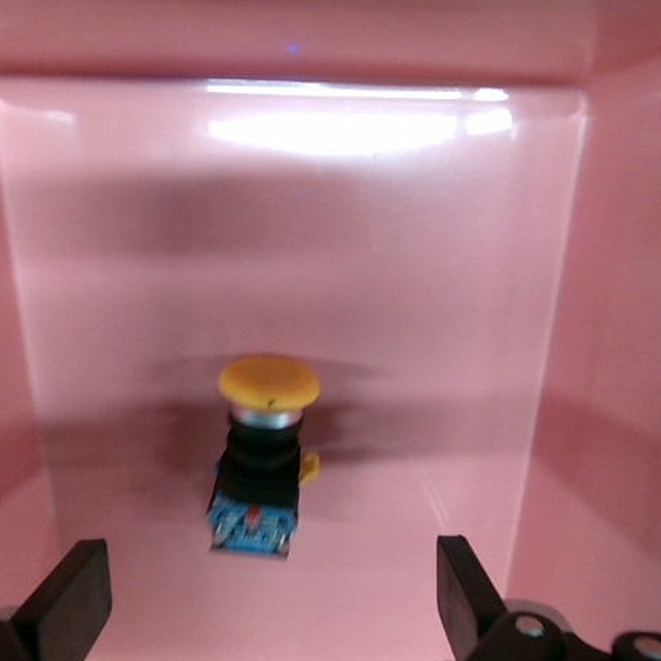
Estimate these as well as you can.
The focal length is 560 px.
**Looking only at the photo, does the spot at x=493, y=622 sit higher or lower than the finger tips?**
lower

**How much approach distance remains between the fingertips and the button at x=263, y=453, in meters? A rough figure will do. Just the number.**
0.05

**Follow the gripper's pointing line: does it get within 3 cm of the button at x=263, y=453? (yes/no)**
yes

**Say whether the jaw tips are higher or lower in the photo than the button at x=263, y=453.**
lower

